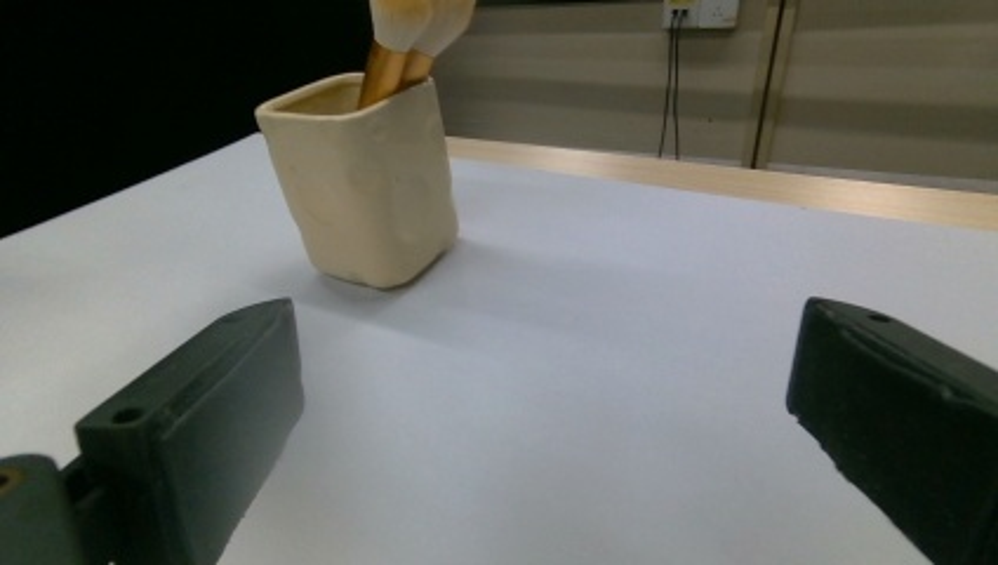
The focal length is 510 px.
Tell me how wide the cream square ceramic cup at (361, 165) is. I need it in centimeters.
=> About 9.5 cm
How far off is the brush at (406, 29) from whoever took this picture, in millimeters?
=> About 245 mm
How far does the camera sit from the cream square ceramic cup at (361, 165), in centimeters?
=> About 25.9 cm
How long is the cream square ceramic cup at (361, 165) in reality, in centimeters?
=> About 13.6 cm
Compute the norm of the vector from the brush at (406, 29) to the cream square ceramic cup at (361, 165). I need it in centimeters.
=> About 6.9 cm
